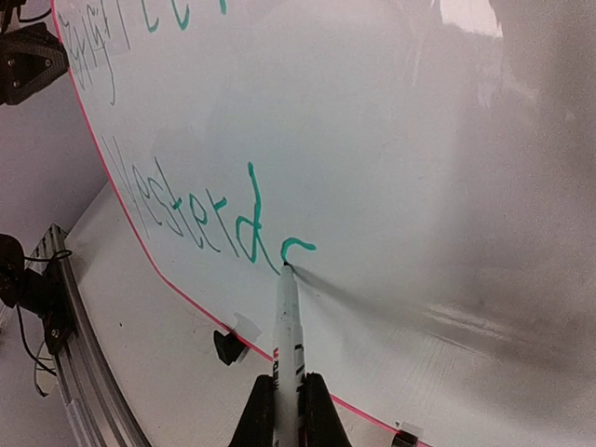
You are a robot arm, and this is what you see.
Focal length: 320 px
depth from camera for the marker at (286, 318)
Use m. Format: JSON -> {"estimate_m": 0.104}
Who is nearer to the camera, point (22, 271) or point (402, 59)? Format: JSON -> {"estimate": "point (402, 59)"}
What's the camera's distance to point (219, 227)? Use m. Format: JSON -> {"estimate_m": 0.155}
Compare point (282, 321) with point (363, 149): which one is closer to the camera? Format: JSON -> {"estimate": "point (363, 149)"}
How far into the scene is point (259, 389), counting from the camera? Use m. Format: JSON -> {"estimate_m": 0.078}
